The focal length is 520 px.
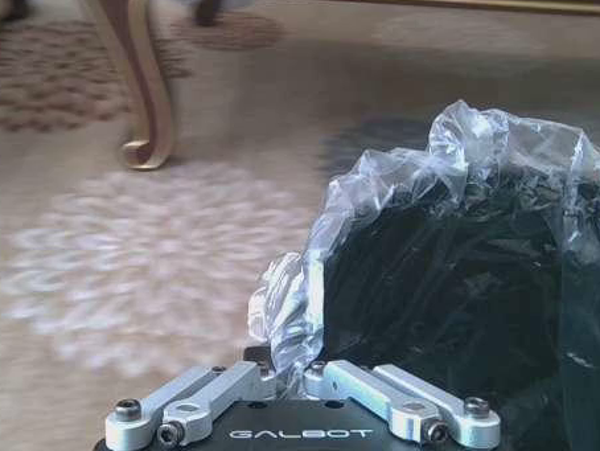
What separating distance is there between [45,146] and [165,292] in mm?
439

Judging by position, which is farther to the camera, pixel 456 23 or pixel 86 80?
pixel 456 23

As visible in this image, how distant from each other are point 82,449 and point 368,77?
3.315 ft

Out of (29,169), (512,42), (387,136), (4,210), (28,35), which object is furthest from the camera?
(512,42)

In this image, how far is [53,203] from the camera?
805mm

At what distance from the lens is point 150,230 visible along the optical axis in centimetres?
77.8

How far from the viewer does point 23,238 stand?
0.736 metres

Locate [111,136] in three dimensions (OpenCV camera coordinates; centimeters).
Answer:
(-35.8, -16.8, 96.3)

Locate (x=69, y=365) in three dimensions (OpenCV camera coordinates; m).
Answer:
(-0.271, 0.165, 0.587)

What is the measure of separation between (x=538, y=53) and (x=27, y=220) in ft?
4.348

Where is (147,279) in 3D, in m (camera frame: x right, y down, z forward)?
(-0.211, 0.075, 0.702)

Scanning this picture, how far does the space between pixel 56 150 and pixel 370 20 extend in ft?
3.342

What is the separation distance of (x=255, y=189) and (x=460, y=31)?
0.979 metres

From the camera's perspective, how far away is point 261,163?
3.085ft

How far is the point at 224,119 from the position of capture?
104.4 centimetres

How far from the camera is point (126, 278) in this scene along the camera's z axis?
698 millimetres

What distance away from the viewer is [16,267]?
692 millimetres

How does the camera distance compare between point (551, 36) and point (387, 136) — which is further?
point (551, 36)

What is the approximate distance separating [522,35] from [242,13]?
31.75 inches

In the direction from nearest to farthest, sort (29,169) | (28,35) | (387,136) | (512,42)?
(29,169)
(387,136)
(28,35)
(512,42)

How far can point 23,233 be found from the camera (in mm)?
746

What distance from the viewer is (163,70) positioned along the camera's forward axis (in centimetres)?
79.4

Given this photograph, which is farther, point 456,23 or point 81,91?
point 456,23
